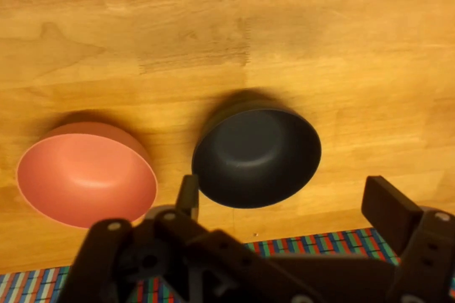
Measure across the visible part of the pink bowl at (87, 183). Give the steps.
Actual span ≈ 17.3 cm
Opposite edges: (18, 185), (149, 164)
Apparent span = sqrt((149 - 18)^2 + (185 - 164)^2) = 133 px
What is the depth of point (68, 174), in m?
0.461
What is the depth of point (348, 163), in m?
0.518
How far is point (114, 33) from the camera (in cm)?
34.8
